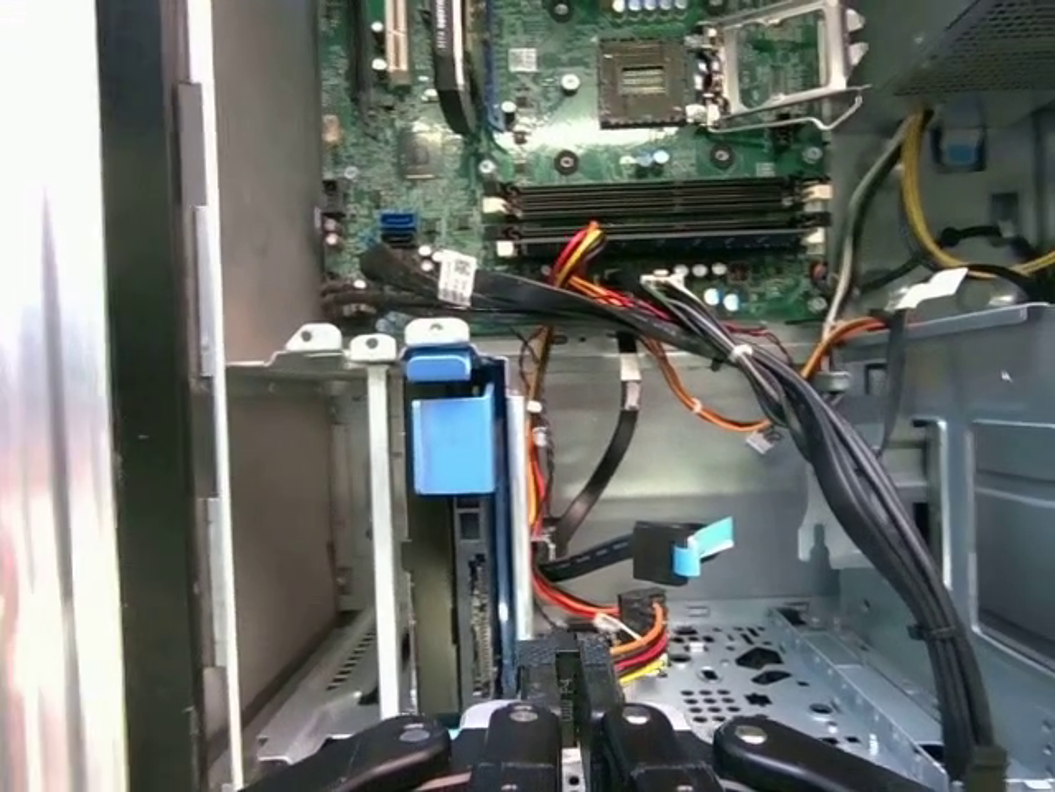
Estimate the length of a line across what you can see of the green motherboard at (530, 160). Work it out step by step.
Actual span ≈ 24.2 cm
Opposite edges: (325, 160), (825, 160)
Span in the image = 825 − 325 = 500 px
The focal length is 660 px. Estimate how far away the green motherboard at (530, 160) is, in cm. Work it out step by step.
Depth = focal length × actual span / span in the image = 660 × 24.2 / 500 = 31.9 cm
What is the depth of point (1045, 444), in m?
0.182
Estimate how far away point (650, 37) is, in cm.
31.3
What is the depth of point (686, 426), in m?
0.332
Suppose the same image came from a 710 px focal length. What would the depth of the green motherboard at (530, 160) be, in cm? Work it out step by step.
Depth = focal length × actual span / span in the image = 710 × 24.2 / 500 = 34.4 cm
